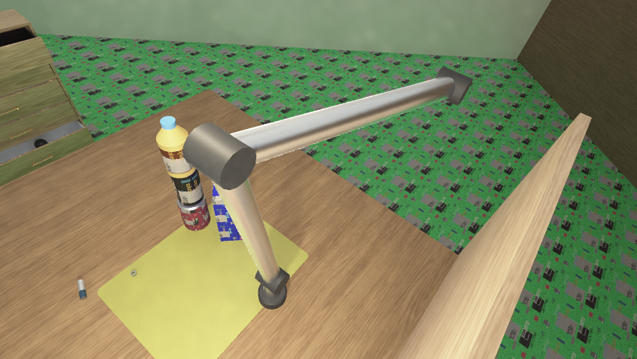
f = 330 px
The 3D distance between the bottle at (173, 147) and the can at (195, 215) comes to twenty-five centimetres.
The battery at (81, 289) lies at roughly eighty-one centimetres from the camera.
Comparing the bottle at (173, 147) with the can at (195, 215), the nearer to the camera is the bottle.
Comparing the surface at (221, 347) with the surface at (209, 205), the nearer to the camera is the surface at (221, 347).
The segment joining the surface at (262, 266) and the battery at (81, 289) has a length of fifty centimetres.
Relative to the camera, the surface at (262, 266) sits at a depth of sixty-five centimetres.
